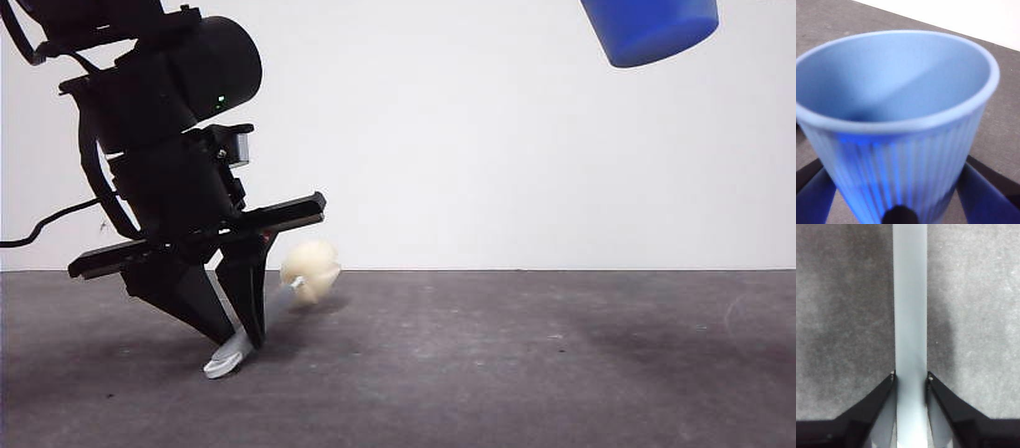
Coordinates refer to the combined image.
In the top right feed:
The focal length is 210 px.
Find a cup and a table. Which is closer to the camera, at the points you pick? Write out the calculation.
Cup: at (893, 116), depth ~ 13.2 cm
Table: at (1005, 130), depth ~ 44.8 cm
Depths: 13.2 < 44.8
Closer: cup
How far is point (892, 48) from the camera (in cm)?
11.0
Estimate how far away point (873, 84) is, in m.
0.12
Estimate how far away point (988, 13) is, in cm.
61.0
